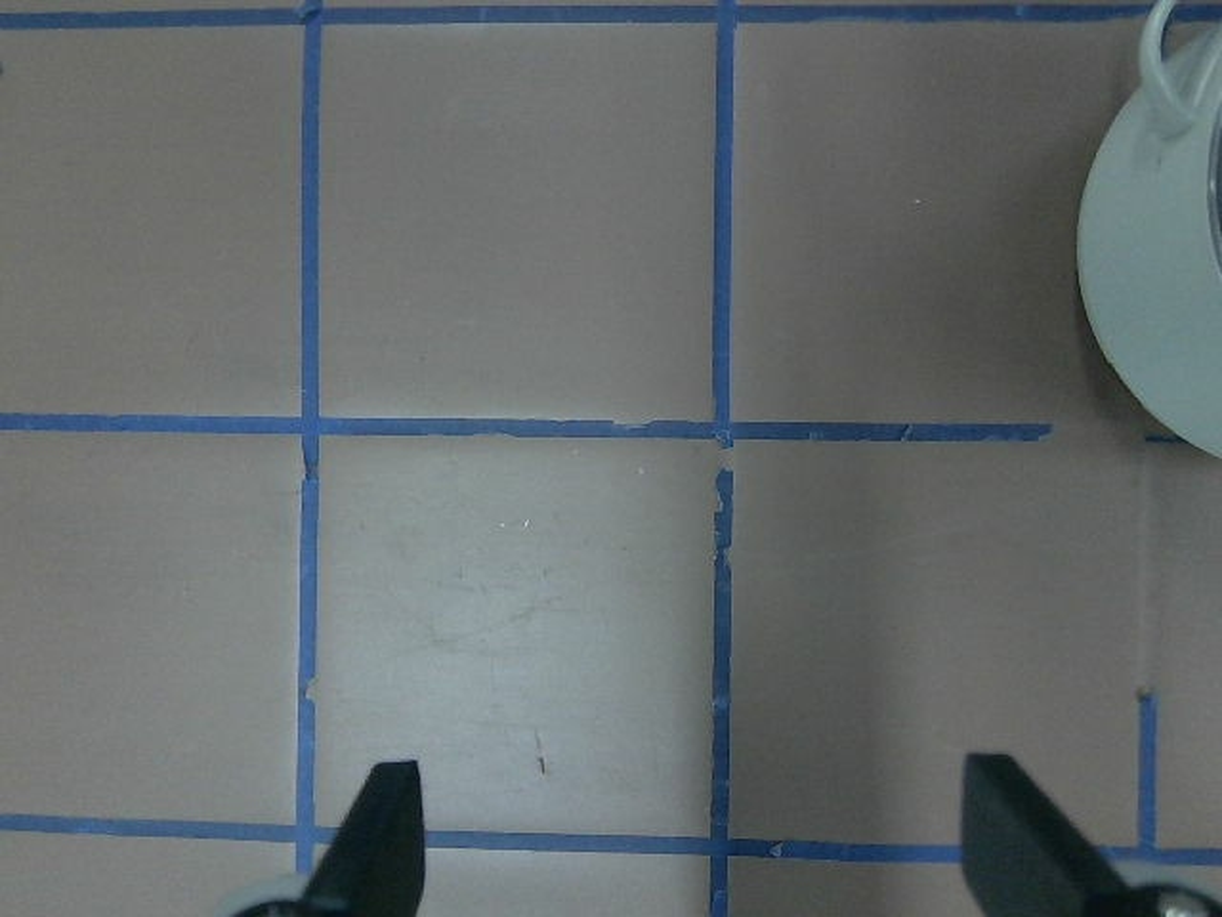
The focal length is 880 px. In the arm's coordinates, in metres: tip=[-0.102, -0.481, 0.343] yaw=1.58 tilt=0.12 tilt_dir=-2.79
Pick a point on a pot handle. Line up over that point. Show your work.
Pot handle: at (1173, 109)
Going straight down, the gripper lands at: (663, 565)
Offset right in the image ≈ 0.237 m
Offset up in the image ≈ 0.218 m
Image right, in the arm's axes = (cos(yaw), sin(yaw)) = (cos(1.58), sin(1.58)) = (-0.009, 1.000)
Image up, in the arm's axes = (-sin(yaw), cos(yaw)) = (-1.000, -0.009)
Move = offset right × image right + offset up × image up = 0.237 × (-0.009, 1.000) + 0.218 × (-1.000, -0.009) = (-0.220, 0.235) m
New position = tip + move = (-0.102, -0.481) + (-0.220, 0.235) = (-0.322, -0.246) m
Length of the move = √((-0.220)² + 0.235²) = 0.322 m
Lined up already (within 0.02 m)? 0.322 ≥ 0.02, so no
